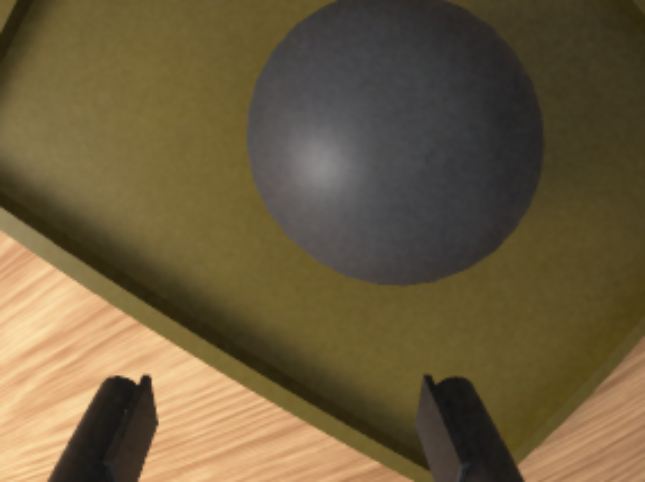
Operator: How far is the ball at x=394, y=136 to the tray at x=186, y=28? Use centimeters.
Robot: My estimate is 8.5 centimeters.
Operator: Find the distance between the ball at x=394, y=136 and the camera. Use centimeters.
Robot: Maybe 7.8 centimeters.
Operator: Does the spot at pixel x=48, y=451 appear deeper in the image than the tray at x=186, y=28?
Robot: Yes.
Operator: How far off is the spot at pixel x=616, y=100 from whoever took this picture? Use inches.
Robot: I'd estimate 5.6 inches.
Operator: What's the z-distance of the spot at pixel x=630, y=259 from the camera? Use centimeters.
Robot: Around 15.9 centimeters.
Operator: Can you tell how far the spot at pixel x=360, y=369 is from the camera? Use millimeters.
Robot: About 167 millimeters.
